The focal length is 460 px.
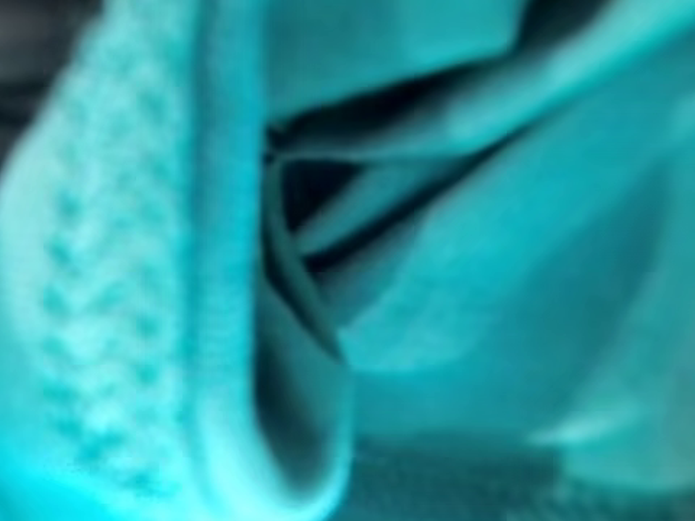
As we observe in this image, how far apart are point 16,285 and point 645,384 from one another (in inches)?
3.70

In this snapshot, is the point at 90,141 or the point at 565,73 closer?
the point at 90,141

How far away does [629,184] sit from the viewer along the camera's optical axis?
2.91 inches

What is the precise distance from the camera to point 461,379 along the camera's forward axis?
0.278 feet

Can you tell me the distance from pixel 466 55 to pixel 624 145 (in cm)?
2.7

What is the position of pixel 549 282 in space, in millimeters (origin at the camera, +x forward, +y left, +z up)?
(80, -33, -4)

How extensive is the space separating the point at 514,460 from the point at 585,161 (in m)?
0.054

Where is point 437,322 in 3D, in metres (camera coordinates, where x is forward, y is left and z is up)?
(0.077, -0.015, -0.010)

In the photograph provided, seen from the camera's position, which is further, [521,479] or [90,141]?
[521,479]

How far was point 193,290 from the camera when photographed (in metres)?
0.046

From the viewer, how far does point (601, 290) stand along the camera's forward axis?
0.261ft

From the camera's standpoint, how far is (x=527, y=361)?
83 mm

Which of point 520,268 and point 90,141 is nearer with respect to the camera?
point 90,141

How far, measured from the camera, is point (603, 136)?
70 mm

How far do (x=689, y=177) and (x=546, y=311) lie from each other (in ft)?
0.091

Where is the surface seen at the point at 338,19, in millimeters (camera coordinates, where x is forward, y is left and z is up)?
(54, 1, 28)

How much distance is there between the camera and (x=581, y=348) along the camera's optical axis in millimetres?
82

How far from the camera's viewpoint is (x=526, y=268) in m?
0.078

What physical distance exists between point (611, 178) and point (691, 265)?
0.061 feet

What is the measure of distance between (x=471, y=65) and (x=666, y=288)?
0.155 ft

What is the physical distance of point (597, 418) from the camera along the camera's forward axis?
0.085 m
